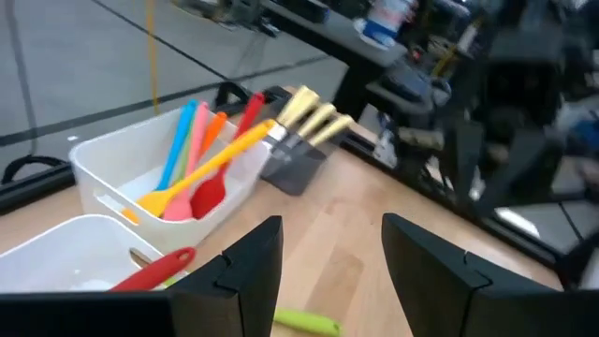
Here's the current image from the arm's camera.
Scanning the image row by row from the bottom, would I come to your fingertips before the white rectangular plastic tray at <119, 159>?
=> yes
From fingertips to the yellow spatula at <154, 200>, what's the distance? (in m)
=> 0.272 m
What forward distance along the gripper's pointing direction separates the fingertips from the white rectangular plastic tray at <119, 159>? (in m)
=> 0.234 m
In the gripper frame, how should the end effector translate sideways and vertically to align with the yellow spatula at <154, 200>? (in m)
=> left: 0.168 m; down: 0.084 m
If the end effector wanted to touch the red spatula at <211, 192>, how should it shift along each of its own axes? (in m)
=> left: 0.126 m; down: 0.101 m; forward: 0.256 m
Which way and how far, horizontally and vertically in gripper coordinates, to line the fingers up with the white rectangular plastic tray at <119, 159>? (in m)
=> left: 0.222 m; down: 0.050 m
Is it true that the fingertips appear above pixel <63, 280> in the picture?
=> yes
